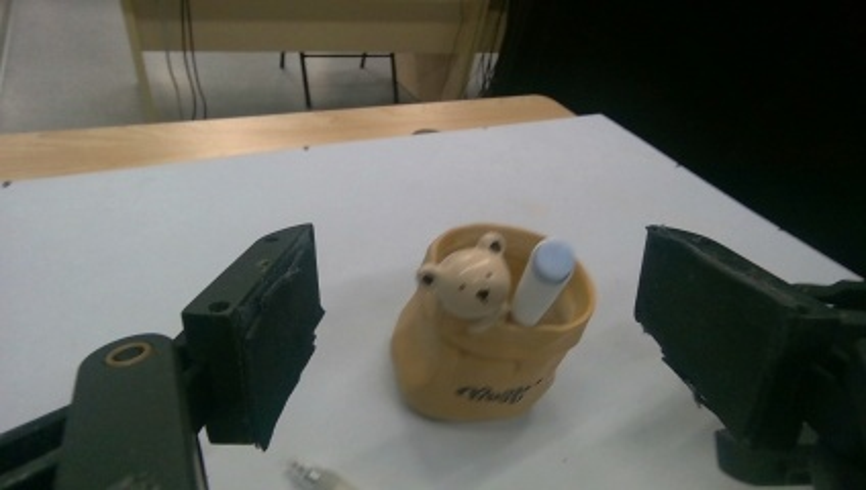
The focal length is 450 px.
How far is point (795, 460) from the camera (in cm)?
15.9
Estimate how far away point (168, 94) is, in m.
1.589
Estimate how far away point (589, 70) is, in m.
1.202
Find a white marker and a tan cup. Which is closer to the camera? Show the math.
White marker: pixel (546, 276), depth ≈ 12.0 cm
Tan cup: pixel (472, 376), depth ≈ 19.2 cm
Comparison: 12.0 < 19.2
Closer: white marker
